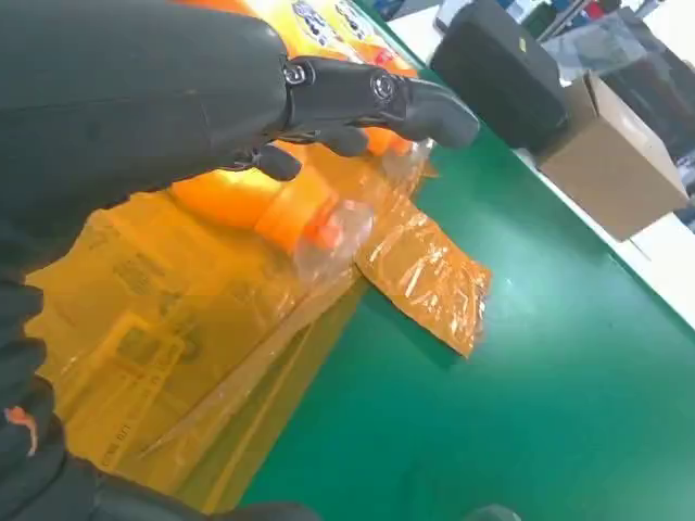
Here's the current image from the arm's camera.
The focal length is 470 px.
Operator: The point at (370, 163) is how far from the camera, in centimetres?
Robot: approximately 46.2 centimetres
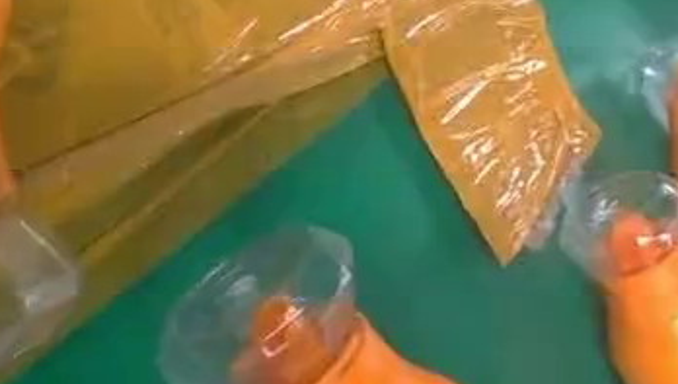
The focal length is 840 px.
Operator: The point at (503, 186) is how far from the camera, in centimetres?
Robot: approximately 39.3 centimetres
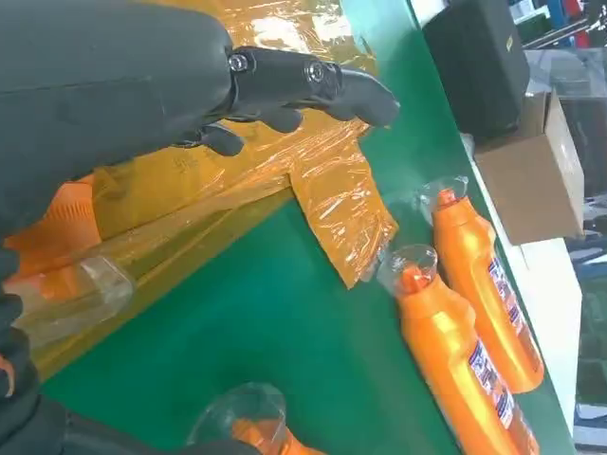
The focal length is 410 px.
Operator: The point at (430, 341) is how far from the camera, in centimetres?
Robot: approximately 40.0 centimetres
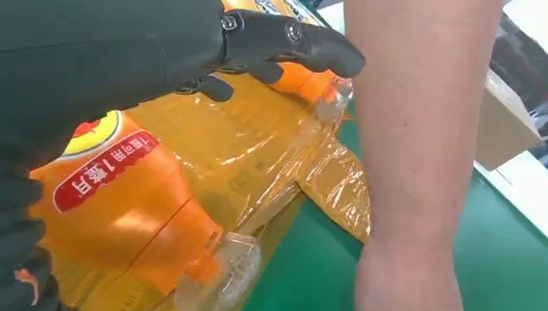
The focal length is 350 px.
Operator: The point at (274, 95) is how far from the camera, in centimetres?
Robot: approximately 44.3 centimetres
